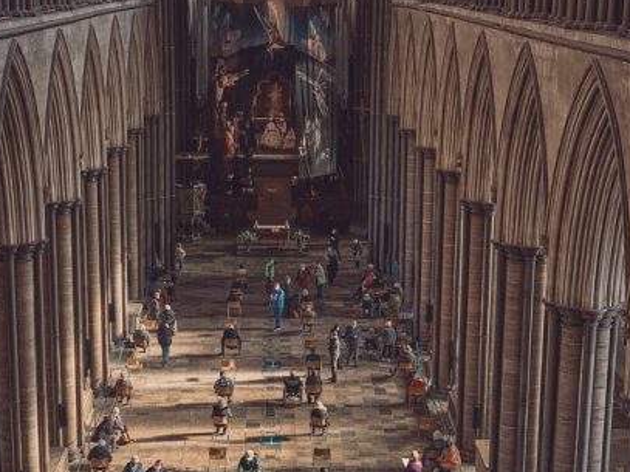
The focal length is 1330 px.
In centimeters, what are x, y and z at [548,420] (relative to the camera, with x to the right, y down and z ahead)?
(315, 249, 1806)

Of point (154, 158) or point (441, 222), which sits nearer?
point (441, 222)

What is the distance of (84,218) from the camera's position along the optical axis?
27513 millimetres

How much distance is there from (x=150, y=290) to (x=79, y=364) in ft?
40.9

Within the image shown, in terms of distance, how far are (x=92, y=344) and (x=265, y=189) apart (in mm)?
18509

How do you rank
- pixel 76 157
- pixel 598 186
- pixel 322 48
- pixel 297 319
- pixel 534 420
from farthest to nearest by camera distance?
pixel 322 48, pixel 297 319, pixel 76 157, pixel 534 420, pixel 598 186

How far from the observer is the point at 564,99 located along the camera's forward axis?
56.2ft

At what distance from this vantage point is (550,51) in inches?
699

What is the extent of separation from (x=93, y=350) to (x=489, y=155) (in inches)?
390

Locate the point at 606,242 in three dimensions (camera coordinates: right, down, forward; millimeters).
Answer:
(3577, 77, 16509)

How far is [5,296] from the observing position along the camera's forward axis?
20.2 metres

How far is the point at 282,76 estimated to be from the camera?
50470mm

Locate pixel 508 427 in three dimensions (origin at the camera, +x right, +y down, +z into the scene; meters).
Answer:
(3.02, 3.00, 20.90)

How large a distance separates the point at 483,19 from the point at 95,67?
888 centimetres

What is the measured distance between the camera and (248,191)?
47.8 meters

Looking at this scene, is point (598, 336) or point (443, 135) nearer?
point (598, 336)

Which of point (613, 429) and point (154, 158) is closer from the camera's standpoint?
point (613, 429)

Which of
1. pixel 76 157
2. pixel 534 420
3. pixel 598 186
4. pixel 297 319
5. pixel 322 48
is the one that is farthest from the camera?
pixel 322 48

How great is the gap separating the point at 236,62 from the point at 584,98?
36193 millimetres

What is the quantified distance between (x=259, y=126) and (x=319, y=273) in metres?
15.0

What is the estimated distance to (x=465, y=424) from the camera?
24.9 metres

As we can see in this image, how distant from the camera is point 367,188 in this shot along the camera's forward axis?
46.3 metres

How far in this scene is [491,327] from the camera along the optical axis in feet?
75.3
